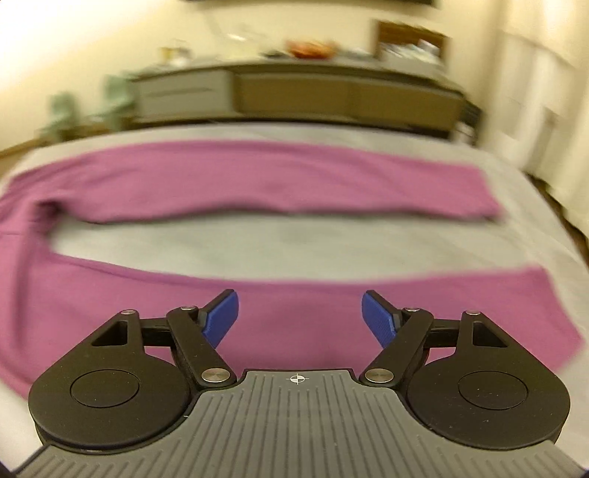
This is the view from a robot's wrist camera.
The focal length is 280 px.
I'm trying to tell which is farther from the camera, the spot at pixel (264,145) or the spot at pixel (416,66).
Answer: The spot at pixel (416,66)
What's the depth of the spot at pixel (523,202) in this frame, in inches?
Answer: 12.9 inches
Estimate depth: the spot at pixel (93,291). In inches, please.
Answer: 8.8 inches
By how much does the camera's distance to the spot at pixel (374,199) exceed its distance to the spot at pixel (278,263), in inches?
Answer: 2.2 inches
what is distance of the spot at pixel (144,269) to the camera
In inches, please.
Answer: 9.8 inches
dist the spot at pixel (523,202) to the spot at pixel (278,263), in inches?
Answer: 15.4 inches
